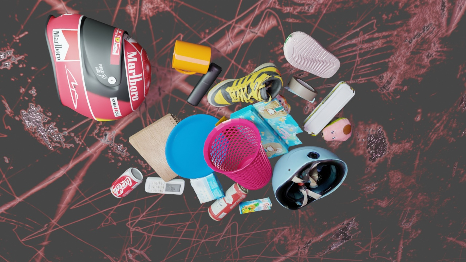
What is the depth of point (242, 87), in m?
0.957
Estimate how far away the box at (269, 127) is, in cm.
109.7
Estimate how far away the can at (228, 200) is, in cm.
125.8
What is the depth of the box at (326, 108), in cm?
113.5
